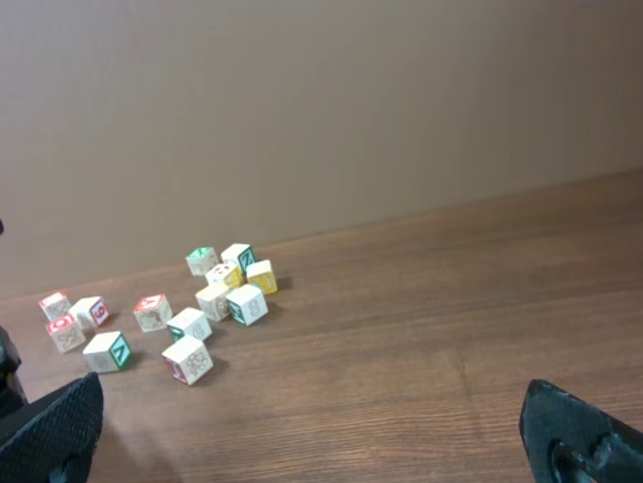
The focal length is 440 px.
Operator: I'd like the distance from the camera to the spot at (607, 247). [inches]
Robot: 17.5 inches.
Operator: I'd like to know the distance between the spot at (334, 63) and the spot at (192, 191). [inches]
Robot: 10.3 inches.
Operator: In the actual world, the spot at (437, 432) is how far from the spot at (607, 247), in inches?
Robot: 11.3 inches.
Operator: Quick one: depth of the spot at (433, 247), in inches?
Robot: 20.7 inches.
